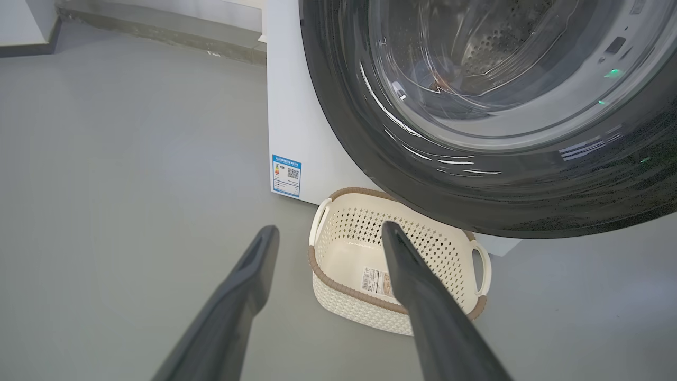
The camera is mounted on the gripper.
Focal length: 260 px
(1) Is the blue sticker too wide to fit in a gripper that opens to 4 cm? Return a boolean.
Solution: true
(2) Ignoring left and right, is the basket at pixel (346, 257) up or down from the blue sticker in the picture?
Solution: down
